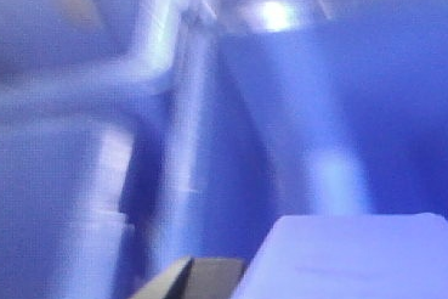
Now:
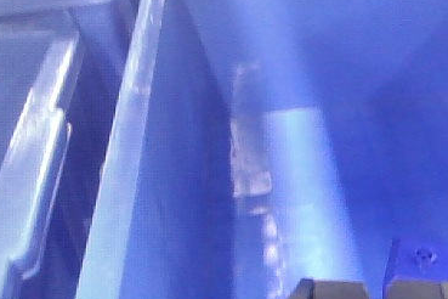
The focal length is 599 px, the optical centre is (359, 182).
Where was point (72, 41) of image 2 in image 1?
[127, 130]
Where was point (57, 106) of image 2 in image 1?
[117, 208]
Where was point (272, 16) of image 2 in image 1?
[313, 76]
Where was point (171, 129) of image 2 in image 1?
[222, 215]
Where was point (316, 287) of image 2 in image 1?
on the gripper
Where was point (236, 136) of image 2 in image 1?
[279, 190]
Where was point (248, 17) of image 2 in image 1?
[289, 79]
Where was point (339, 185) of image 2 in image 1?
hidden
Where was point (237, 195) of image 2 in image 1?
hidden
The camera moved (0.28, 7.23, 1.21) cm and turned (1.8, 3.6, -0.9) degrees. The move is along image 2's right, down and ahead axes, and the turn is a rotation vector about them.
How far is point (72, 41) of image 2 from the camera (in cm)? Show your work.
Match in image 1: (127, 130)
Lens distortion: small
Without the rotation = (127, 130) rotated by (-1.8, -3.6, 0.9) degrees = (84, 144)
Disparity in y = 144 - 41 = 103 px
Pixels from centre = 144 - 182 = -38 px
Depth = (focal length * move down - pixels from centre * move ahead) / disparity = (599 * 7.23 - (-38) * 1.21) / 103 = (4330.77 - (-45.98)) / 103 = 4376.75 / 103 = 42.5 cm
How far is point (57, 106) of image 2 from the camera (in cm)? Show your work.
Match in image 1: (117, 208)
Lens distortion: small
Without the rotation = (117, 208) rotated by (-1.8, -3.6, 0.9) degrees = (71, 224)
Disparity in y = 224 - 106 = 118 px
Pixels from centre = 224 - 182 = 42 px
Depth = (focal length * move down - pixels from centre * move ahead) / disparity = (599 * 7.23 - 42 * 1.21) / 118 = (4330.77 - 50.82) / 118 = 4279.95 / 118 = 36.3 cm
